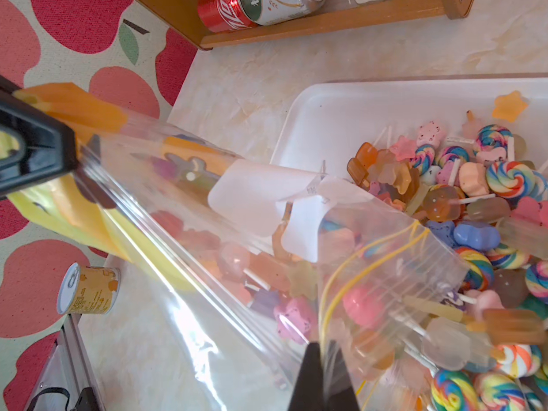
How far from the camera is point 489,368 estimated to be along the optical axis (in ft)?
0.446

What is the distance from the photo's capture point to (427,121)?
0.231 m

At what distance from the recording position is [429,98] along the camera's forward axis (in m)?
0.237

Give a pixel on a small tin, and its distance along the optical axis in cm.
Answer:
(88, 289), 53.7 cm

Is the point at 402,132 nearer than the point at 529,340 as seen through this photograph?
No

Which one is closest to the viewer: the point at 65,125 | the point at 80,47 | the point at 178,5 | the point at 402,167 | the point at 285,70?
the point at 65,125

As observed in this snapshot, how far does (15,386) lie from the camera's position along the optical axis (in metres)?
0.689

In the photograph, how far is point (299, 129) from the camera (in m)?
0.344

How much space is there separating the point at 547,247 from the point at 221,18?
0.473 metres

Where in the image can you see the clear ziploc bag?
(214,234)

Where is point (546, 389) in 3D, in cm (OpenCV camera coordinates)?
(13.6, 8.6, 13.2)

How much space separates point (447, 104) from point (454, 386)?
7.49 inches

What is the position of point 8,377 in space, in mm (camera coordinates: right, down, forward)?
(-503, 308, 678)

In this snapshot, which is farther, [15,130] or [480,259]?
[480,259]

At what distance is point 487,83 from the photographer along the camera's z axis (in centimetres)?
19.9

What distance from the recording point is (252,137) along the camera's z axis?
16.18 inches

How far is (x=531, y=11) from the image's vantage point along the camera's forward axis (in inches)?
7.78

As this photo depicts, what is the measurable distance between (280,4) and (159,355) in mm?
440

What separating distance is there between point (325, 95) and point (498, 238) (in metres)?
0.234
